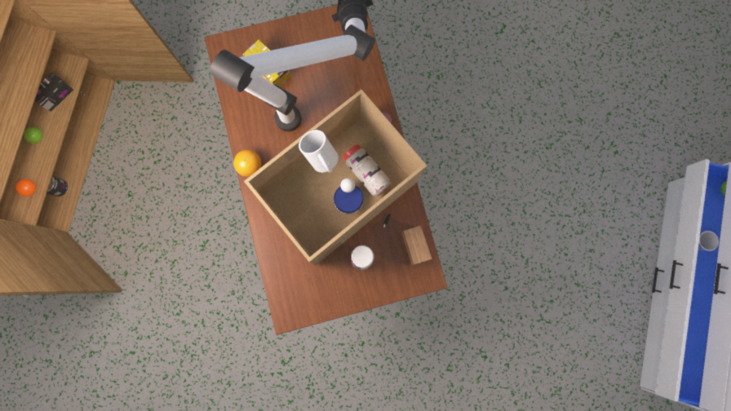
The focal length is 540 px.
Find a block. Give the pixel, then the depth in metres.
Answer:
(416, 245), 1.478 metres

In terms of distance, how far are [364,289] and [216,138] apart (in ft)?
3.663

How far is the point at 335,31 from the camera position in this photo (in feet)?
5.361

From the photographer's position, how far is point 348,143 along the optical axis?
157.9 centimetres

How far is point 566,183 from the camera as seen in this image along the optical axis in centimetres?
227.9

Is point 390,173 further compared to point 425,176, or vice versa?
point 425,176

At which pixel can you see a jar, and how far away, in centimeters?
(366, 170), 150.1 centimeters

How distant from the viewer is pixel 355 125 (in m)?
1.588

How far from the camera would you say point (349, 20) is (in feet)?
4.138

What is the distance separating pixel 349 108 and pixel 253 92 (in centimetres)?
32.1

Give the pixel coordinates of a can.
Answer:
(348,201)

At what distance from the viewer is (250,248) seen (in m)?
2.212

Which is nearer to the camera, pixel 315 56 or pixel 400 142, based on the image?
pixel 315 56

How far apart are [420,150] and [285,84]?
33.10 inches

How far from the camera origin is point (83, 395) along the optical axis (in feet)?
6.934

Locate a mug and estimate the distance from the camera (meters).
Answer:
(321, 156), 1.317 meters

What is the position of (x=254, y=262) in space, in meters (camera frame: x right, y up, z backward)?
(-0.455, -0.233, -2.204)

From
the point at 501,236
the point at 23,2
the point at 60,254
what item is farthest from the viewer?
the point at 501,236

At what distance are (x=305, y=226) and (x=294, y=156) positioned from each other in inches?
8.73

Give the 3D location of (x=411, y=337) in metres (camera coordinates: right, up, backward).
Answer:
(0.187, -0.534, -2.172)

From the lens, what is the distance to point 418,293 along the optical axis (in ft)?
4.991
